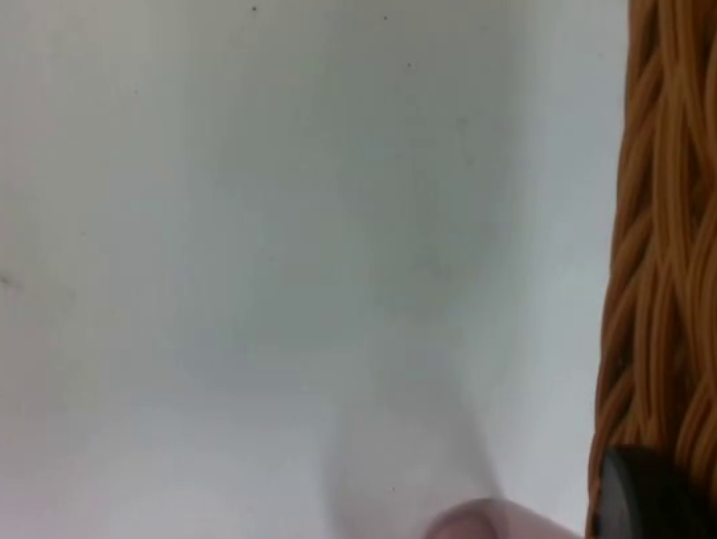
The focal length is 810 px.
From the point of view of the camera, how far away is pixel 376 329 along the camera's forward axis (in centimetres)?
29.0

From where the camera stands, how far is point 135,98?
241 millimetres

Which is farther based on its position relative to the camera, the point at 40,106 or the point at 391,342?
the point at 391,342

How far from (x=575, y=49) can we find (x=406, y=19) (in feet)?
0.261

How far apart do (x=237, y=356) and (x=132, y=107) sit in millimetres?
84

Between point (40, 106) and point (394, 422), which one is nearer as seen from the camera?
point (40, 106)

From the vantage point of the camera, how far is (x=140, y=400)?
0.251m

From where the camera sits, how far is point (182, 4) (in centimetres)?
24.4

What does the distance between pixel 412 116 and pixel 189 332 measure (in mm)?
108

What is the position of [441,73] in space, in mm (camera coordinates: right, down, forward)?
(30, -70, 291)

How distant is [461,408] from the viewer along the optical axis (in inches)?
12.29

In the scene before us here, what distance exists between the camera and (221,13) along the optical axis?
0.818ft

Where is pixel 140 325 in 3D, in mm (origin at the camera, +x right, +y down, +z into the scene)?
(-66, 17, 249)

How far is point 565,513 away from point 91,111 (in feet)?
0.817

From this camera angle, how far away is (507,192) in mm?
312

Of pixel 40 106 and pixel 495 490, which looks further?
pixel 495 490

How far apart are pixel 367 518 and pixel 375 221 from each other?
0.109 meters

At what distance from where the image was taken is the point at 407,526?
1.006ft

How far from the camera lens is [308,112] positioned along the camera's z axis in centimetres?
26.7

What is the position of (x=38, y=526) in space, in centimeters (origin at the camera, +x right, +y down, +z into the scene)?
(-9.4, 7.6, 24.1)

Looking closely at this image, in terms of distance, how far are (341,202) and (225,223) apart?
42 millimetres
